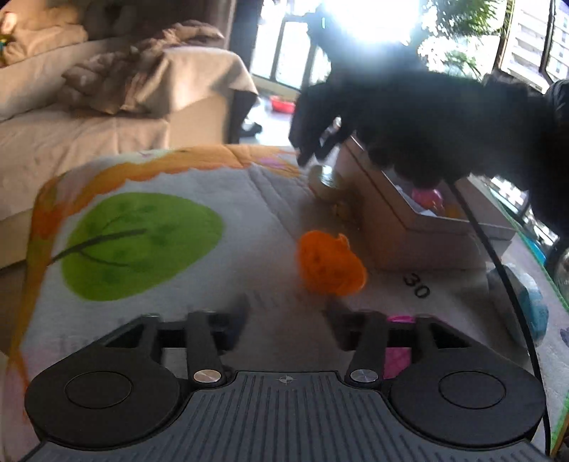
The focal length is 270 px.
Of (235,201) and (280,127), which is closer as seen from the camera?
(235,201)

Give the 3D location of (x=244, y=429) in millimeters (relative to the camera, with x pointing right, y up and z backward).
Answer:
(-8, -40, -43)

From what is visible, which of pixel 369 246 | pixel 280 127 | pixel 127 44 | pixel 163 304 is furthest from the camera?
pixel 280 127

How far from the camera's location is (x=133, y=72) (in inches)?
22.53

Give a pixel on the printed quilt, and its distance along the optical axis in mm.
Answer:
(142, 227), 217 mm

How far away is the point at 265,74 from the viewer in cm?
324.5

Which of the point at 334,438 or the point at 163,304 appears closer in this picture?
the point at 334,438

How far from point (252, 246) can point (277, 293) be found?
0.05 m

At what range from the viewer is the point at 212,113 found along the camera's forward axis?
780 mm

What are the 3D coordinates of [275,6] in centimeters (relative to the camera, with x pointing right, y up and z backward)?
(-12.7, 300.2, -252.9)

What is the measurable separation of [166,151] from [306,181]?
206mm

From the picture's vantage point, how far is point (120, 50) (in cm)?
79.9

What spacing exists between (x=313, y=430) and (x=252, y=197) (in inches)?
10.28

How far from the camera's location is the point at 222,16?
78.6cm

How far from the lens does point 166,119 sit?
68.9 cm

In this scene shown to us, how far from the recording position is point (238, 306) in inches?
7.11

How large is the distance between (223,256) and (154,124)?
0.66 meters

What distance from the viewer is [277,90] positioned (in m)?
2.99
